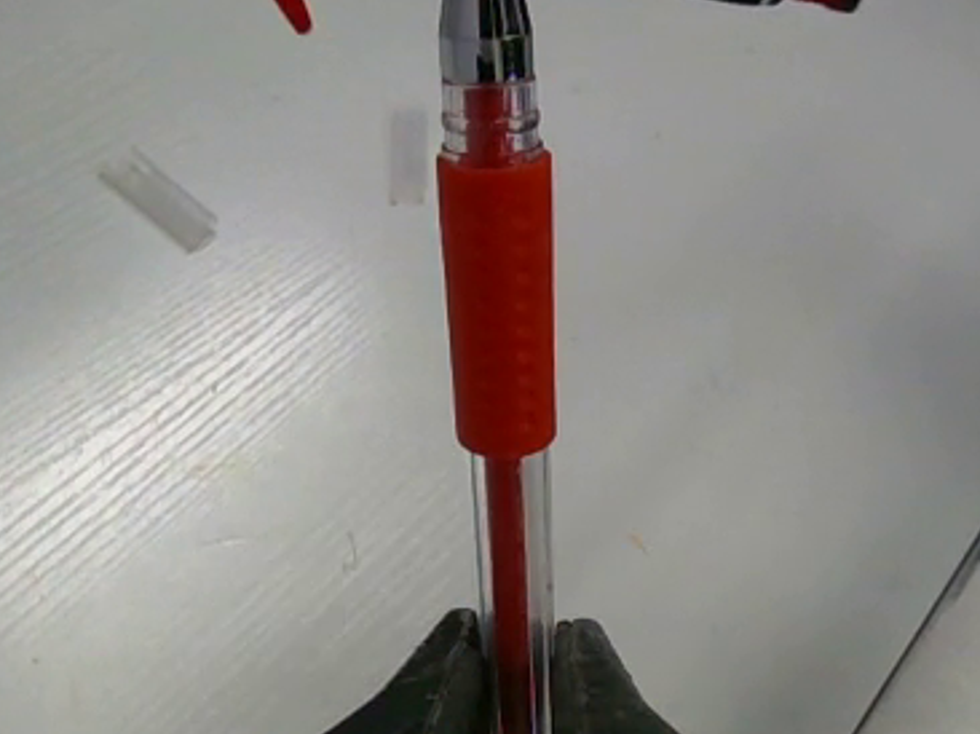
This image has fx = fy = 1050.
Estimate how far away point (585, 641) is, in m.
0.128
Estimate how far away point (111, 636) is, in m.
0.333
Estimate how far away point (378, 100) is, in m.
0.439
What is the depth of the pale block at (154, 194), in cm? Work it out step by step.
Physical span ≈ 4.7 cm
Opposite edges: (110, 158), (209, 240)
Span in pixels = √((209 − 110)² + (240 − 158)²) = 129 px
Distance = focal length × physical span ÷ span in pixels = 1050 × 4.7 ÷ 129 = 38.3 cm
